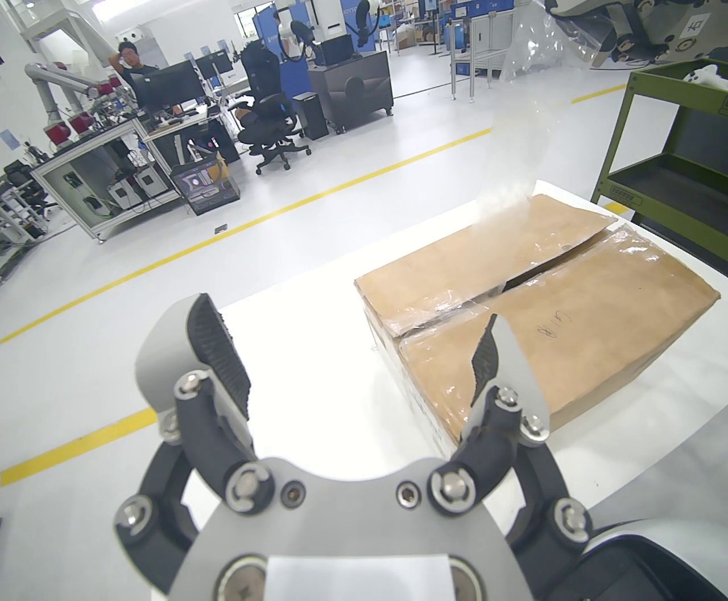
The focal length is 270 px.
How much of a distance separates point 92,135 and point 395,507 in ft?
12.271

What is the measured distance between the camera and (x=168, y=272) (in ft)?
6.784

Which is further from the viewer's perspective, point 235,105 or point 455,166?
point 235,105

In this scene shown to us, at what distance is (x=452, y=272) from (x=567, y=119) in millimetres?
2989

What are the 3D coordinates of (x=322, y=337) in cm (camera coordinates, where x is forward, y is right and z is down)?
(50.7, -5.6, 5.9)

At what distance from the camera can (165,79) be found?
2.439 metres

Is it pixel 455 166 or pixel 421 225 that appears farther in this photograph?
pixel 455 166

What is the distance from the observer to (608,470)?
27.7cm

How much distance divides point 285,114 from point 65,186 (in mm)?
2339

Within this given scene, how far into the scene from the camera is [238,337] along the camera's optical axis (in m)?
0.565

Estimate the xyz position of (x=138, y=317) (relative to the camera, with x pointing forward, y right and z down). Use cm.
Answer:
(176.3, -143.7, 8.0)

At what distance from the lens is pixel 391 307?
0.313m

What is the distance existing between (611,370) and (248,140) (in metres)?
3.530

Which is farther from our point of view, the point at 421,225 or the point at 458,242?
the point at 421,225

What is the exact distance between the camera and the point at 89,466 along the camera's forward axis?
1105 millimetres

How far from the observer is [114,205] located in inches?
107.81

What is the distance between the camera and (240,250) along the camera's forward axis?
2.034 meters

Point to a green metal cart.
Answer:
(666, 142)
